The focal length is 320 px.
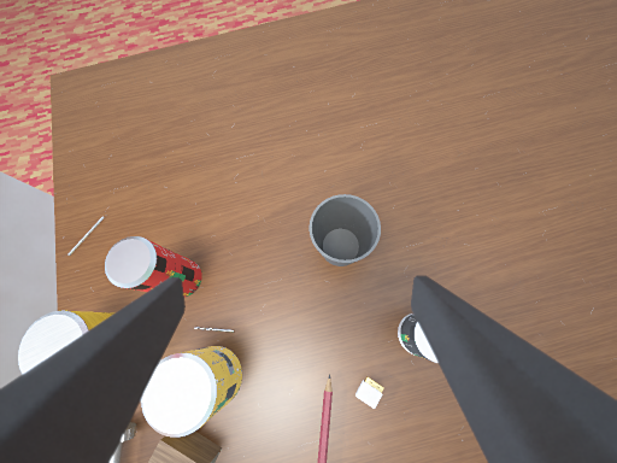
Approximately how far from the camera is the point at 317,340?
41.8 cm

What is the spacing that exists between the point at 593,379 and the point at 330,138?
1.523ft

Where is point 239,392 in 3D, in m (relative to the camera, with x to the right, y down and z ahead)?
(-0.088, 0.203, 0.405)

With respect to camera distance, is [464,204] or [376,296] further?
[464,204]

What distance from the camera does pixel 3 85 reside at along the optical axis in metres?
1.364

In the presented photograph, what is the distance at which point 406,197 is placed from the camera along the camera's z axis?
1.529 feet

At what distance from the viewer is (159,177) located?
1.618ft

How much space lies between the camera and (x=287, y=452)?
384 millimetres

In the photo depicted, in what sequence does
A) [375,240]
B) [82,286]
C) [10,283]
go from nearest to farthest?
[375,240] → [82,286] → [10,283]

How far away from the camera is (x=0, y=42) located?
1430 millimetres

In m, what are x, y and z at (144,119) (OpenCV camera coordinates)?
(-0.269, -0.182, 0.523)

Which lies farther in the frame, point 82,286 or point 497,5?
point 497,5

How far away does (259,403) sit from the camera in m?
0.400

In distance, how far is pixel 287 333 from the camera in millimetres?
422

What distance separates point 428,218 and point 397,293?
0.117 metres

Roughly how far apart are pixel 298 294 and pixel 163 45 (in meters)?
1.438

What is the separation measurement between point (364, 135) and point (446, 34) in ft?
0.790
